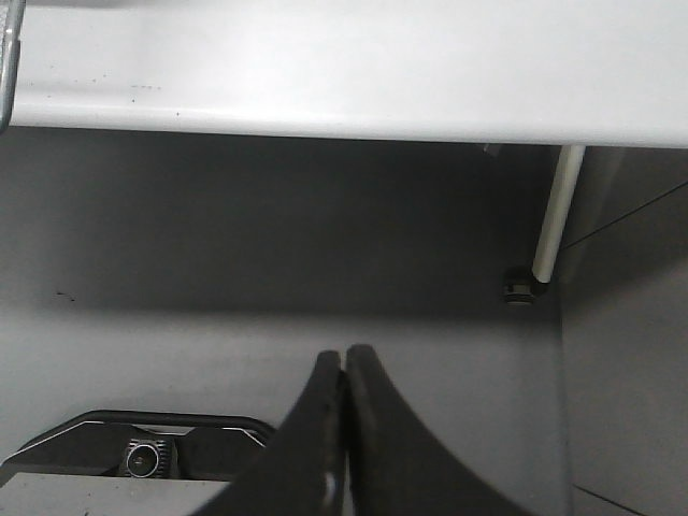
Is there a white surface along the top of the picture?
Yes, there is.
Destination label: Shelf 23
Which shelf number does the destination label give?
The label gives shelf 23.
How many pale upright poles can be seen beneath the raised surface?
One.
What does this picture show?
A view past a dark gripper of a grey floor below the edge of a white tabletop, with a pale leg on the right and a black object with a round metallic part at the lower left.
At what distance from the camera does the point at (564, 105) appear? In inches, please.
14.9 inches
